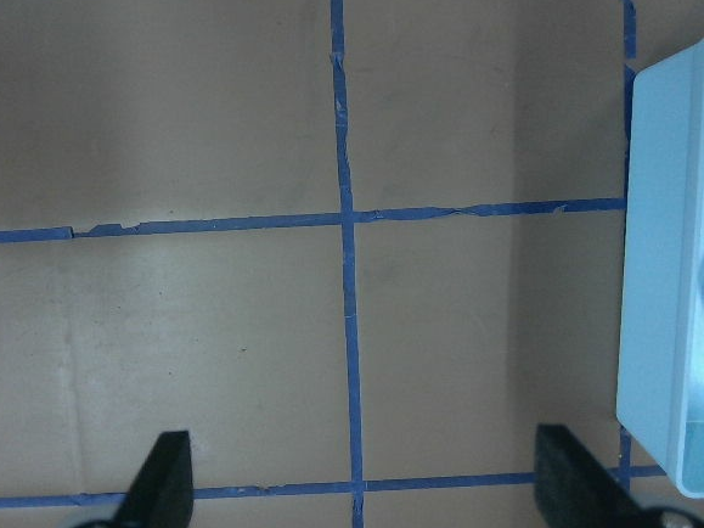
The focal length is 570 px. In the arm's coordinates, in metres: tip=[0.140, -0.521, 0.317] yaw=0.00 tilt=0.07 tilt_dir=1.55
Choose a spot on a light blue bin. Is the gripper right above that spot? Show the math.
Light blue bin: pixel (662, 331)
Going straight down, the gripper lands at: (333, 288)
Gap right in the picture ~ 0.240 m
Gap up in the picture ~ -0.029 m
Picture right, in the arm's axes = (cos(yaw), sin(yaw)) = (cos(0.00), sin(0.00)) = (1.000, 0.000)
Picture up, in the arm's axes = (-sin(yaw), cos(yaw)) = (0.000, 1.000)
Move = gap right * picture right + gap up * picture up = 0.240 * (1.000, 0.000) + (-0.029) * (0.000, 1.000) = (0.240, -0.029) m
Goal = tip + move = (0.140, -0.521) + (0.240, -0.029) = (0.380, -0.550) m
Length of the move = sqrt(0.240**2 + (-0.029)**2) = 0.242 m
Lined up (within 0.02 m)? 0.242 >= 0.02, so no
